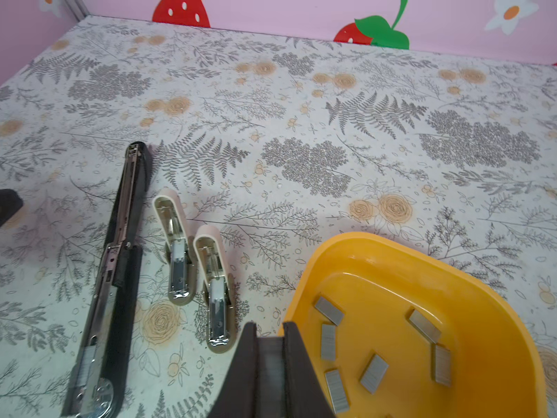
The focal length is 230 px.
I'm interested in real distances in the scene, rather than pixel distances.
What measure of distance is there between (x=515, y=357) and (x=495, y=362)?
1.8 cm

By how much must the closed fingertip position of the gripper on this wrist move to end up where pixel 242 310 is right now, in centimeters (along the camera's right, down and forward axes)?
(-3.3, 4.9, 14.6)

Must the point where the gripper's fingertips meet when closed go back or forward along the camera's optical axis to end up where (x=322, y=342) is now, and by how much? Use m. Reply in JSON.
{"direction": "forward", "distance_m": 0.127}

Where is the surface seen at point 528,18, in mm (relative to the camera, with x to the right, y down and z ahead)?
(417, -298, 395)

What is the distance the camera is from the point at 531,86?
389 mm

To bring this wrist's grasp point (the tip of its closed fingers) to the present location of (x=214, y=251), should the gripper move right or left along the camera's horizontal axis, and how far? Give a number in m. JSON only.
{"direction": "left", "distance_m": 0.055}

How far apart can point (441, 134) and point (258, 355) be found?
389 millimetres

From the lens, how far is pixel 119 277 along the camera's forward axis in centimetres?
23.7

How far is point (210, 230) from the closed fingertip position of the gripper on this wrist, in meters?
0.13

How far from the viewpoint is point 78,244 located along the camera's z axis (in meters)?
0.28

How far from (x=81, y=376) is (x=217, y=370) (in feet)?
0.35

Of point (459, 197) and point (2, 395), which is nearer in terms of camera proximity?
point (2, 395)

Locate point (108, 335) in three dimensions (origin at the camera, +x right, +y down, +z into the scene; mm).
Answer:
(-157, 109, 214)

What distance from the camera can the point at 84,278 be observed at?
0.853 feet

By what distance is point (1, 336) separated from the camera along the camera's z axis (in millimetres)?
235

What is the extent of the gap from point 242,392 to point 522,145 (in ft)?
1.50

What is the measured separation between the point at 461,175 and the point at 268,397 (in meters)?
0.35

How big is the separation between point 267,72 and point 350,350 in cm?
42.2

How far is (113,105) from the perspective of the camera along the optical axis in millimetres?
396

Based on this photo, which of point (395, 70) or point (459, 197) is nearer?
point (459, 197)

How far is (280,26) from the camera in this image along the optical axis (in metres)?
0.50

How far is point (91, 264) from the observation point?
0.876 feet

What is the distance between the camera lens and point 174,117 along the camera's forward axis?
1.240ft

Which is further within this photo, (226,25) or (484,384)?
(226,25)

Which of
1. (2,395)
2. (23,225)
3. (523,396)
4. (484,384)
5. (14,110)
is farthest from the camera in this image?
(14,110)

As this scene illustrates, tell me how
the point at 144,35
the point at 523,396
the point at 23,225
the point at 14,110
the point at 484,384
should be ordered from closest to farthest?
the point at 523,396 < the point at 484,384 < the point at 23,225 < the point at 14,110 < the point at 144,35

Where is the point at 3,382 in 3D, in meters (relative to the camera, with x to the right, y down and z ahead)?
(-0.261, 0.153, 0.217)
